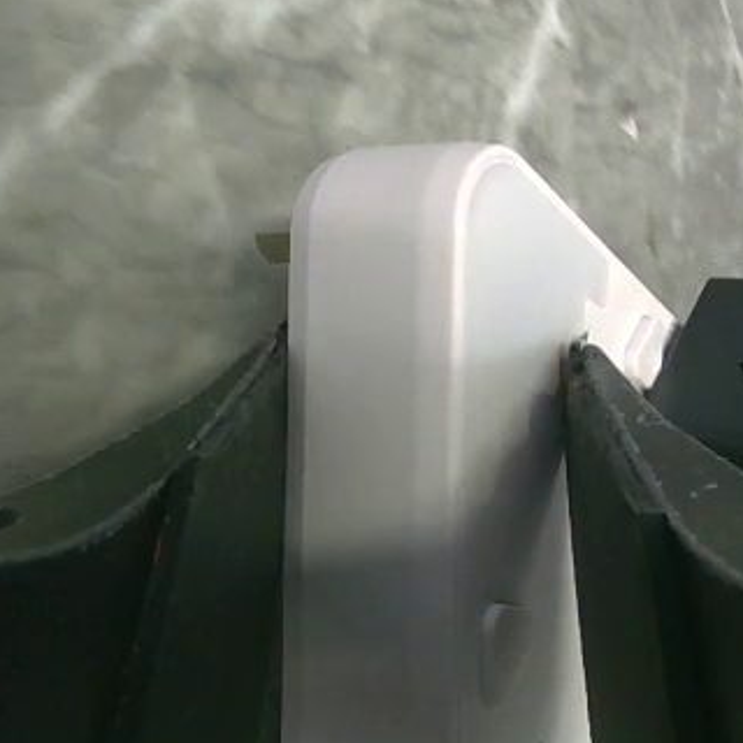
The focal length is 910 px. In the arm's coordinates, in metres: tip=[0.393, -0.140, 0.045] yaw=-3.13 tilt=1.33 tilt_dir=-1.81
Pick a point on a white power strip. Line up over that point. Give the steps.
White power strip: pixel (446, 279)
Spot straight below the gripper: (436, 360)
Error right in the picture ~ -0.020 m
Error up in the picture ~ 0.004 m
Picture right, in the arm's axes = (cos(yaw), sin(yaw)) = (cos(-3.13), sin(-3.13)) = (-1.000, -0.012)
Picture up, in the arm's axes = (-sin(yaw), cos(yaw)) = (0.012, -1.000)
Move = error right * picture right + error up * picture up = -0.020 * (-1.000, -0.012) + 0.004 * (0.012, -1.000) = (0.020, -0.004) m
Goal = tip + move = (0.393, -0.140) + (0.020, -0.004) = (0.413, -0.144) m
Length of the move = sqrt(0.020**2 + (-0.004)**2) = 0.02040 m
Lined up before moving (within 0.02 m)? 0.02040 >= 0.02, so no
